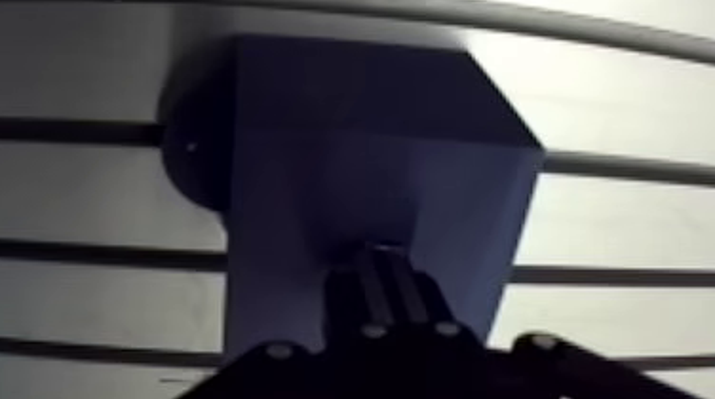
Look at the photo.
direct distance the bolt near x=390, y=261–the blue block near x=320, y=130: 35 millimetres
the blue block near x=320, y=130 distance to camera: 164 millimetres
closer: point x=649, y=59 or point x=246, y=219: point x=246, y=219
point x=618, y=329 or the bolt near x=390, y=261 farther away: point x=618, y=329
